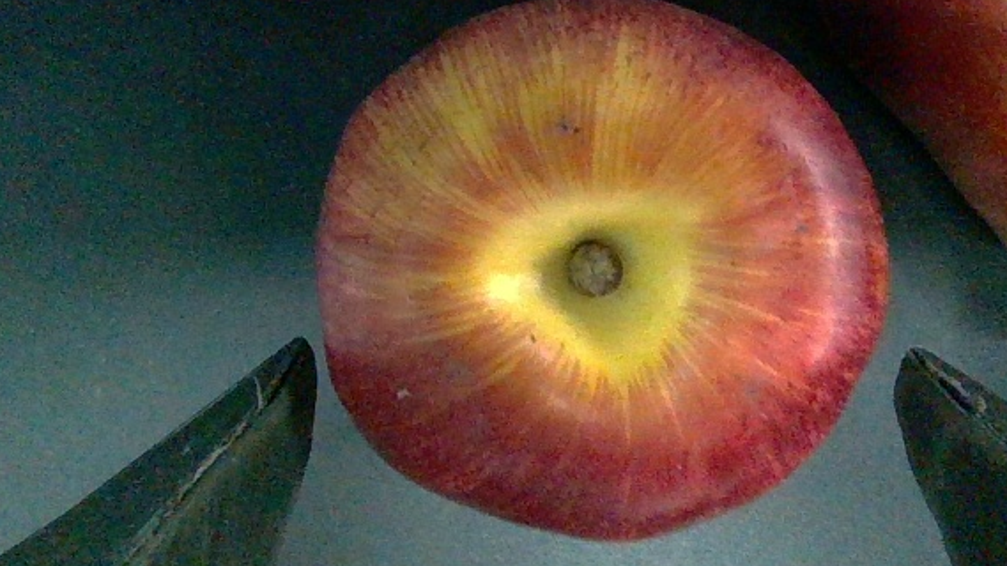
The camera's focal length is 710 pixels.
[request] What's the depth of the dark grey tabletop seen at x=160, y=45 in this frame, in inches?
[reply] 5.4 in.
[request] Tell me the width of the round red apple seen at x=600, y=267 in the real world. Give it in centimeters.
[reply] 7.0 cm.
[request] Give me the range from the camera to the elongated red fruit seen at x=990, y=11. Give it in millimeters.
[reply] 105 mm.
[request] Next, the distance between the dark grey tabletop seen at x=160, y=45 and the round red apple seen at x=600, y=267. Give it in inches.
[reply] 4.2 in.
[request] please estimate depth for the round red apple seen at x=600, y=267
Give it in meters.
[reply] 0.082 m.
